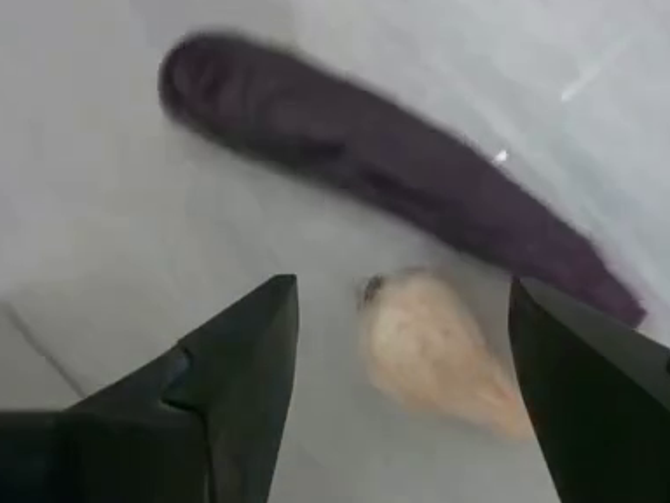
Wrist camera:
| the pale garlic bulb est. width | 3.1 centimeters |
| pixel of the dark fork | not found |
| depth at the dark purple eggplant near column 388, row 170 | 16.4 centimeters |
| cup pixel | can't see any cup |
